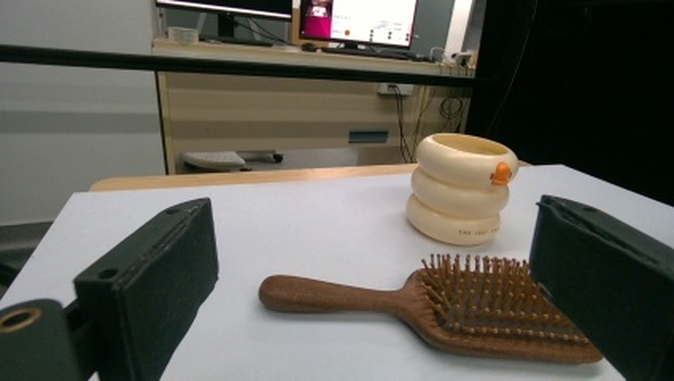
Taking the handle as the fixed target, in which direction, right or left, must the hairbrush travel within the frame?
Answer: Left
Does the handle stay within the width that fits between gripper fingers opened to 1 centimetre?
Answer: No
